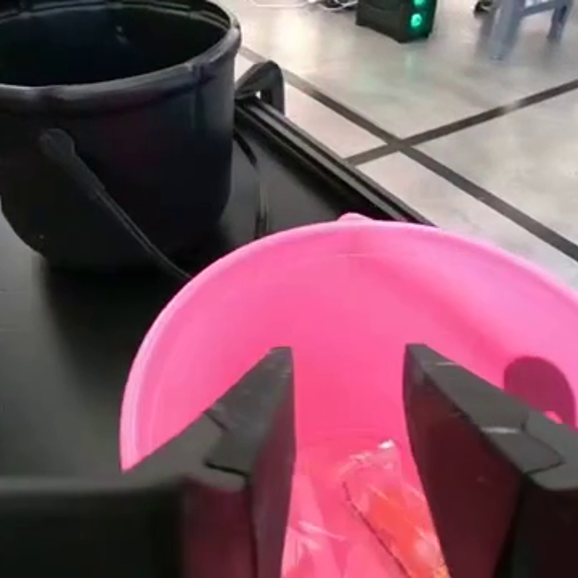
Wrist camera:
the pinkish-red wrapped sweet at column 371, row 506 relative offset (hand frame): 0.021 m to the right / 0.109 m down / 0.078 m forward.
